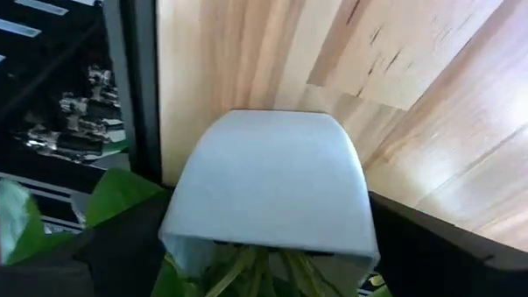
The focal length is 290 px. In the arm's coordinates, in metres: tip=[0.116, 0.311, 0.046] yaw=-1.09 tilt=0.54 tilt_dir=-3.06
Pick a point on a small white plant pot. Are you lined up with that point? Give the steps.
Small white plant pot: at (270, 180)
Spot straight below the gripper: (274, 206)
Error right in the image ≈ -0.003 m
Error up in the image ≈ 0.021 m
Image right, in the arm's axes = (cos(yaw), sin(yaw)) = (cos(-1.09), sin(-1.09)) = (0.462, -0.887)
Image up, in the arm's axes = (-sin(yaw), cos(yaw)) = (0.887, 0.462)
Move = error right × image right + error up × image up = -0.003 × (0.462, -0.887) + 0.021 × (0.887, 0.462) = (0.017, 0.012) m
Goal = tip + move = (0.116, 0.311) + (0.017, 0.012) = (0.133, 0.323) m
Length of the move = √(0.017² + 0.012²) = 0.021 m
Lined up (within 0.02 m)? 0.021 ≥ 0.02, so no
